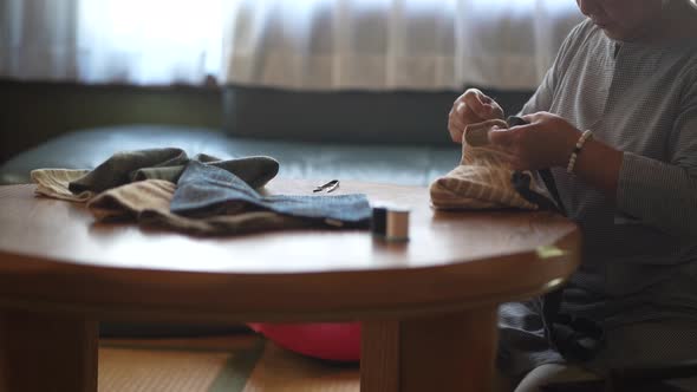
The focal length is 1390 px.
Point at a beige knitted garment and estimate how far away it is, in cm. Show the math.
Location: (480, 183)
Endpoints: (434, 182), (546, 190)
Apparent span = sqrt((546 - 434)^2 + (190 - 182)^2) = 112 px
True span: about 16.9 cm
Depth = focal length * true span / apparent span = 1390 * 16.9 / 112 = 209.7 cm
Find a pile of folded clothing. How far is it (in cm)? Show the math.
Location: (197, 195)
Endpoints: (32, 178), (370, 211)
Apparent span = sqrt((370 - 32)^2 + (211 - 178)^2) = 340 px
True span: about 49.6 cm
Depth = focal length * true span / apparent span = 1390 * 49.6 / 340 = 202.8 cm
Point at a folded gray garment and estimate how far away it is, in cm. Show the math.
Location: (168, 169)
Endpoints: (69, 185), (277, 164)
Apparent span = sqrt((277 - 69)^2 + (185 - 164)^2) = 209 px
True span: about 32.8 cm
Depth = focal length * true span / apparent span = 1390 * 32.8 / 209 = 218.1 cm
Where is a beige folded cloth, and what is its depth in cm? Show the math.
Location: (158, 213)
Endpoints: (90, 201), (314, 224)
Apparent span = sqrt((314 - 90)^2 + (224 - 201)^2) = 225 px
True span: about 32.1 cm
Depth = focal length * true span / apparent span = 1390 * 32.1 / 225 = 198.3 cm
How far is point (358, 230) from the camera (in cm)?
195.7
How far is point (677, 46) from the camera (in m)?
2.254
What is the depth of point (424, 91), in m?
3.722
